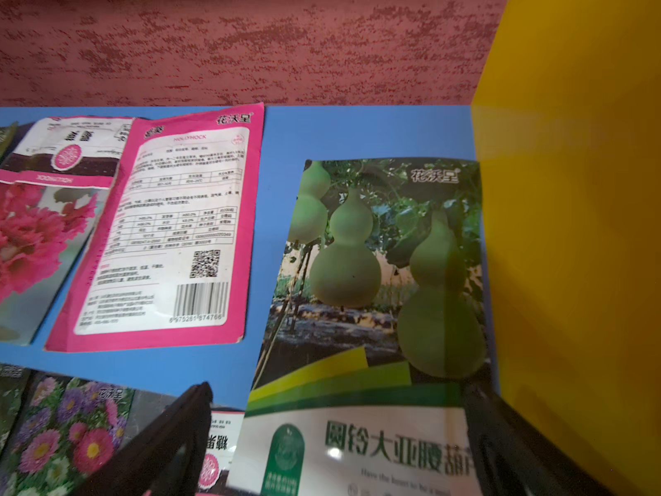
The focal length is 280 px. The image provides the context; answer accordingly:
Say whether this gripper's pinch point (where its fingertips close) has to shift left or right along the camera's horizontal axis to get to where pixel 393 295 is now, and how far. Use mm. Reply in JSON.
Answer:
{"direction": "right", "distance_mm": 32}

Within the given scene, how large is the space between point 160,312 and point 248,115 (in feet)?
0.486

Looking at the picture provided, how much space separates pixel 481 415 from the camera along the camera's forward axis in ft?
0.278

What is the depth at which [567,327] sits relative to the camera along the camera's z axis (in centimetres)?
8.8

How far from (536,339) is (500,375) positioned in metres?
0.035

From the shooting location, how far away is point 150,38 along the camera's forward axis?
33.5 cm

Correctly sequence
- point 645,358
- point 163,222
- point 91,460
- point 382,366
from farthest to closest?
point 91,460, point 163,222, point 382,366, point 645,358

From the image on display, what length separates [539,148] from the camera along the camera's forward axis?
10.8cm

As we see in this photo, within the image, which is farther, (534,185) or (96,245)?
(96,245)

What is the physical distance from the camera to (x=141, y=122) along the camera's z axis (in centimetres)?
23.0

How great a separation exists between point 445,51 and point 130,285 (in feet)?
1.194

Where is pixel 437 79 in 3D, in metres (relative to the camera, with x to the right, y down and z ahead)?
(0.131, -0.193, 0.335)

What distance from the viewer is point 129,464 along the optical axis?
64 millimetres

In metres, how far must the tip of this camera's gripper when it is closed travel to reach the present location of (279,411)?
0.051

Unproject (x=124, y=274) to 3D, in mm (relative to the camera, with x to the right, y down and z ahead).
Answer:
(-126, 15, 171)

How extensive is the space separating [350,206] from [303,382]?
0.094 m

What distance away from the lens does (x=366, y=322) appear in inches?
5.59

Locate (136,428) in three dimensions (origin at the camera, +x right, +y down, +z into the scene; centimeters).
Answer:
(-18.9, 16.4, 27.5)

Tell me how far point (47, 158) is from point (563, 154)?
0.336m

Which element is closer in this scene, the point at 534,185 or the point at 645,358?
the point at 645,358

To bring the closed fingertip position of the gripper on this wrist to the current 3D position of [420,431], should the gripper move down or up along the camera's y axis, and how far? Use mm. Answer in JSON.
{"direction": "down", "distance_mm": 24}

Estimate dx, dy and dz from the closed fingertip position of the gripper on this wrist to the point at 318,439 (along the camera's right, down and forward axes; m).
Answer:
(-0.006, 0.031, 0.030)

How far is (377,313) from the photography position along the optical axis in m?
0.143

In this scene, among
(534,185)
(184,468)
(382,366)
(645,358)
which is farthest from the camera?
(382,366)

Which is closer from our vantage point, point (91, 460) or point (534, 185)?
point (534, 185)

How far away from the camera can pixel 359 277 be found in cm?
15.2

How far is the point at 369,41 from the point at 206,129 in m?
0.213
